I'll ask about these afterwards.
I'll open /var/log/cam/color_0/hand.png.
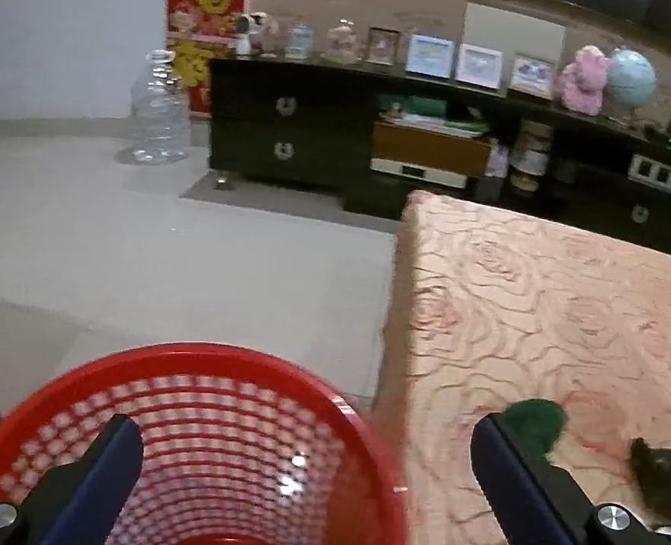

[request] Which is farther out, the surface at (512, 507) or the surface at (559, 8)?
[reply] The surface at (559, 8)
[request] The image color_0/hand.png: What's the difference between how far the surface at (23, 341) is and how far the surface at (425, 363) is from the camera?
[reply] 492 millimeters
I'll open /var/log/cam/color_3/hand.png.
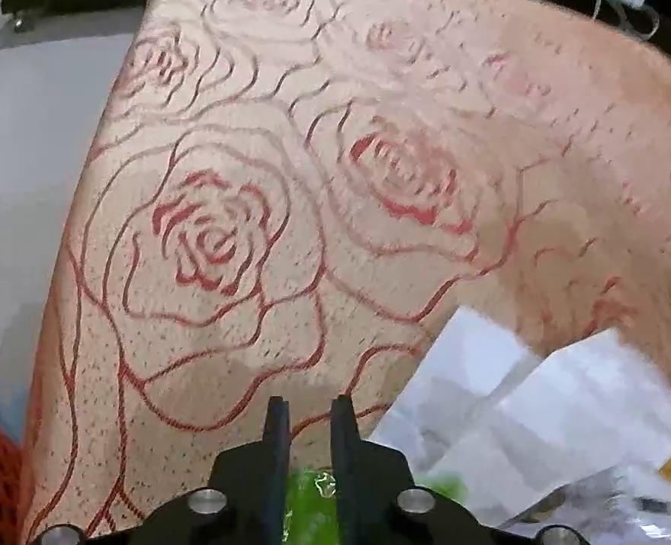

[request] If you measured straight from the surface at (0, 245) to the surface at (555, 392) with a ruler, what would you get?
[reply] 765 millimeters
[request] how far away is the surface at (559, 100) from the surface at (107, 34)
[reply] 1131 millimeters
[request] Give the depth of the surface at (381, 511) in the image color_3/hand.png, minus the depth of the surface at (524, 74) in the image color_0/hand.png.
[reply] -1127 millimeters
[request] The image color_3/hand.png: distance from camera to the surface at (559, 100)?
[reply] 311 millimeters
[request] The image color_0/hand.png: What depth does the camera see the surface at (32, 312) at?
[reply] 924 millimeters
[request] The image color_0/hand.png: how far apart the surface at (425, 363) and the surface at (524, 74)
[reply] 1173 millimeters
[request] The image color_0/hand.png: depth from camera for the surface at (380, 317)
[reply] 1047 millimeters
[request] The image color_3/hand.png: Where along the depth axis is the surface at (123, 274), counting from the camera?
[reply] 160 millimeters
